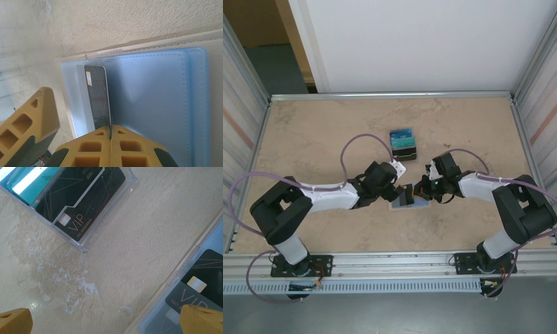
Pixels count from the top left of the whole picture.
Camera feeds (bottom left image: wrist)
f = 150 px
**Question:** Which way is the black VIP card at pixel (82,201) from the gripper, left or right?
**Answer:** left

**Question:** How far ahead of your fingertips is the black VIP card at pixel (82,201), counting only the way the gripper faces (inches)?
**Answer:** 3.4

